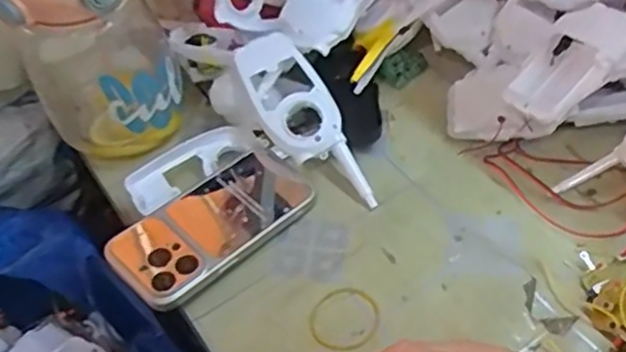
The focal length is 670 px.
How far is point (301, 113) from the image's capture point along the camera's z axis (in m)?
0.60

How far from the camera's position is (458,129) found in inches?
21.58

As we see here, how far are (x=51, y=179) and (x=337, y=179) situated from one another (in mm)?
363

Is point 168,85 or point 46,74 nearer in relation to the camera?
point 168,85

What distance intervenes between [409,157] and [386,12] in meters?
0.14

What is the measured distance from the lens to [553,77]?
0.50 metres

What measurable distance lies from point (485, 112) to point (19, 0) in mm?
354

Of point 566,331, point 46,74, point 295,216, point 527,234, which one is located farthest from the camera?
point 46,74

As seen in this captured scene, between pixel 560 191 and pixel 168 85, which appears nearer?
pixel 560 191

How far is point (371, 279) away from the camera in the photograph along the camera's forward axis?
0.49m

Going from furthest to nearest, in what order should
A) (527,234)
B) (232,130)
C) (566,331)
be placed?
(232,130)
(527,234)
(566,331)

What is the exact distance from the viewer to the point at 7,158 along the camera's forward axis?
0.74 metres

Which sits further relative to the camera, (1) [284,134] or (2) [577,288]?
(1) [284,134]

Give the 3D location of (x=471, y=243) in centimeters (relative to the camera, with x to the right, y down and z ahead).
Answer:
(11.9, 5.0, 48.6)

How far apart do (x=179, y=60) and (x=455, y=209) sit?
0.29 metres

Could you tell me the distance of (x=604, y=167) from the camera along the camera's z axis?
48.4cm

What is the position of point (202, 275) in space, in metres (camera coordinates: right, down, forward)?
(-0.076, 0.072, 0.491)

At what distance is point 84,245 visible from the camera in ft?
2.05

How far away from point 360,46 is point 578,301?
0.30m

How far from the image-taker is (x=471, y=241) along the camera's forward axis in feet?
1.60

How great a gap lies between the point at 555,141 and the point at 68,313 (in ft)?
1.57

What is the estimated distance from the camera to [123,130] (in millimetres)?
599

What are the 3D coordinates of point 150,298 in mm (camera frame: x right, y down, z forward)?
(-110, 86, 484)
